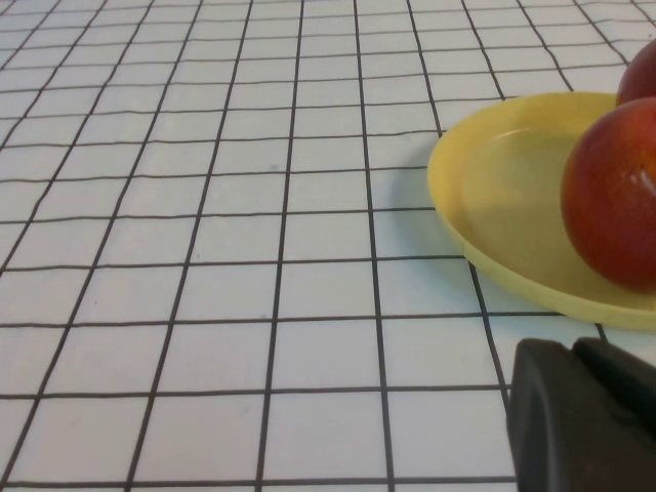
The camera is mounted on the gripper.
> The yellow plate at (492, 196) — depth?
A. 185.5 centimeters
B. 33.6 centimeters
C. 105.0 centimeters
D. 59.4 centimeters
B
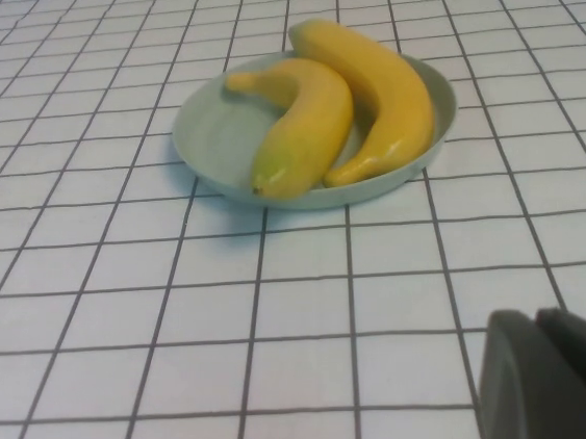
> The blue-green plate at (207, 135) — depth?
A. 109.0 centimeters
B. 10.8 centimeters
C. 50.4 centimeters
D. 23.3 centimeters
C
